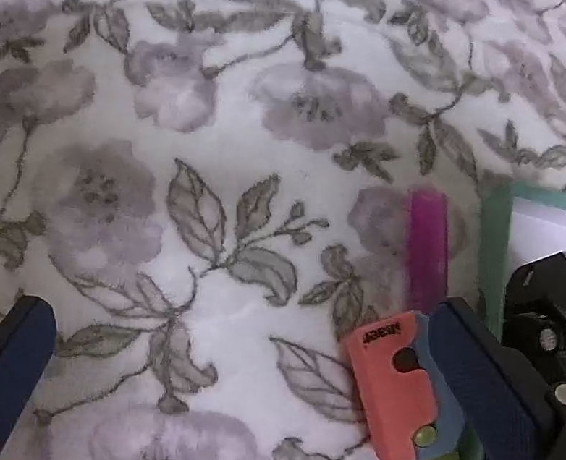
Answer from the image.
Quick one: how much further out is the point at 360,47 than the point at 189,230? In this image, the point at 360,47 is behind the point at 189,230 by roughly 1.8in.
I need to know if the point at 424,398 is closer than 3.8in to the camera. No
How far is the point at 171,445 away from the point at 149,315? The Euclidean distance from the point at 171,445 to the point at 149,315 measures 2.4in.
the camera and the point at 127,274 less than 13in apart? Yes
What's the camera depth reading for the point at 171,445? The point at 171,445 is at a depth of 6.9in.
